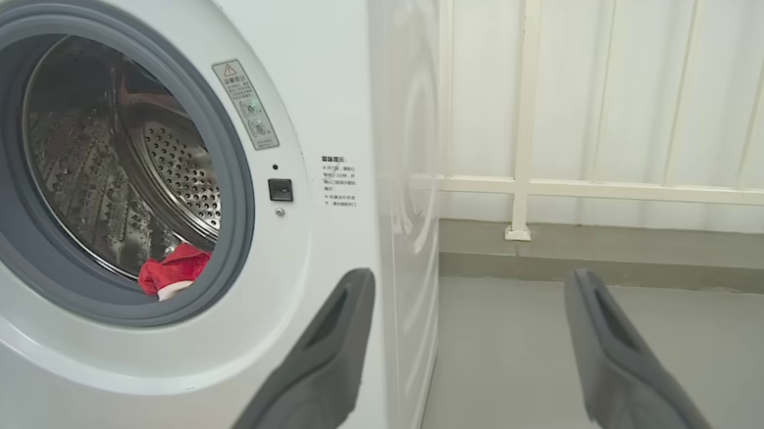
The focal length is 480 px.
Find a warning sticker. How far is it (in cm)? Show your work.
Pixel: (230, 74)
Edge pixels: (224, 61), (269, 147)
Size in the image = √((269 − 224)² + (147 − 61)²) = 97 px
Physical size ≈ 8.2 cm
Distance = focal length × physical size / size in the image = 480 × 8.2 / 97 = 40.6 cm
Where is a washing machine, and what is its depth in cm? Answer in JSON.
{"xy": [134, 23], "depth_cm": 41.4}
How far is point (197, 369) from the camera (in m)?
0.531
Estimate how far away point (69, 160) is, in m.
0.639
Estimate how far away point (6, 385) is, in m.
0.552
